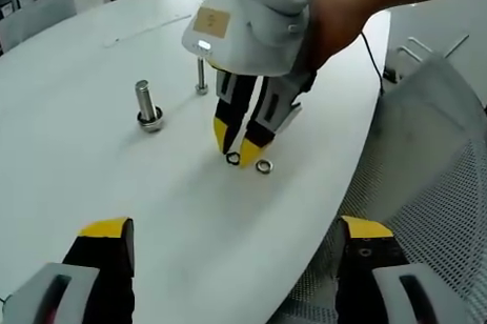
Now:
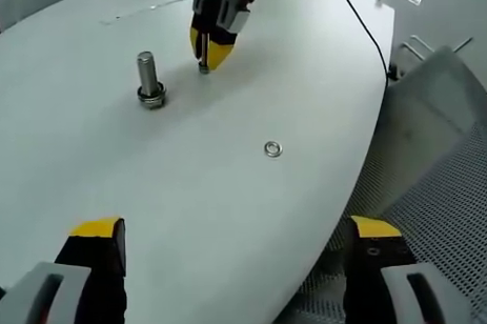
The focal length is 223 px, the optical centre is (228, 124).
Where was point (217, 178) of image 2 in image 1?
[212, 195]
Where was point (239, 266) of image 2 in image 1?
[232, 274]
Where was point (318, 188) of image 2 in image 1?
[307, 202]
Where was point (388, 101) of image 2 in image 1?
[380, 113]
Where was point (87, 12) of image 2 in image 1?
[88, 34]
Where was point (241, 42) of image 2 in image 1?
hidden
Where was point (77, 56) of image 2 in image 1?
[79, 80]
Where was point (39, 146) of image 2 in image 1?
[48, 168]
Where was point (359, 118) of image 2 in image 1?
[350, 130]
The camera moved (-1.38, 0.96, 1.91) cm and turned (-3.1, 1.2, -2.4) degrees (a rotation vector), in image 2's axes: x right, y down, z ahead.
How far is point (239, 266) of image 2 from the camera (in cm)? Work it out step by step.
In image 1: (232, 274)
Lens distortion: too large to triangulate
Estimated depth ≈ 15.4 cm
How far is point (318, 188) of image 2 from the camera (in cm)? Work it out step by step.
In image 1: (307, 202)
Lens distortion: too large to triangulate
Estimated depth ≈ 21.0 cm
